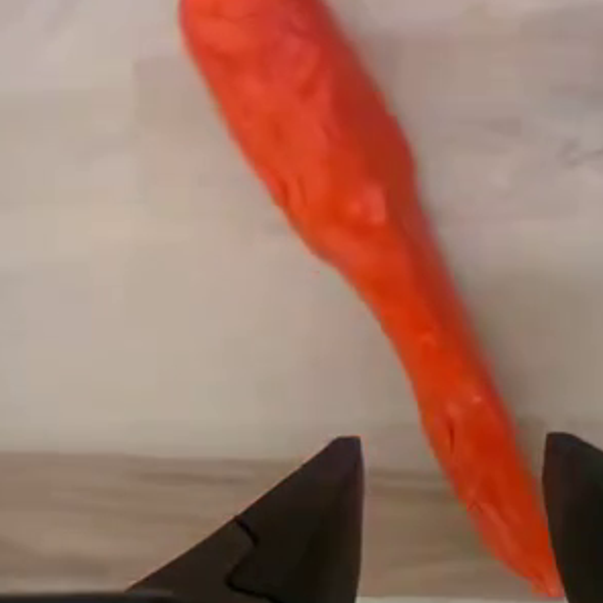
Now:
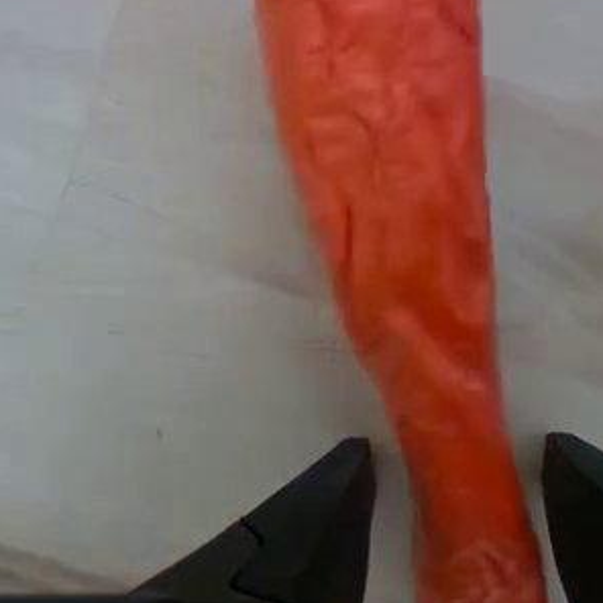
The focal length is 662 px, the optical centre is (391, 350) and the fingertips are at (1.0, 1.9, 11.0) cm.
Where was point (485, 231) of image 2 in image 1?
[388, 148]
